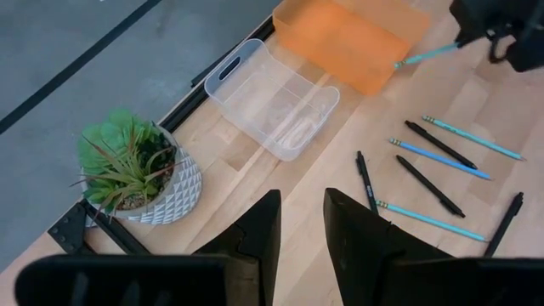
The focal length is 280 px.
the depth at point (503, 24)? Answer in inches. About 13.0 in.
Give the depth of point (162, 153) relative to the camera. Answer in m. About 0.343 m from the camera.
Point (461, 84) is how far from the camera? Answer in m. Roughly 0.546 m.
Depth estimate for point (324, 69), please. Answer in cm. Roughly 55.5 cm from the viewpoint.
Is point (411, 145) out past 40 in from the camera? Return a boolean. false
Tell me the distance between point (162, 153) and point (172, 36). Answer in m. Looks like 1.546 m.
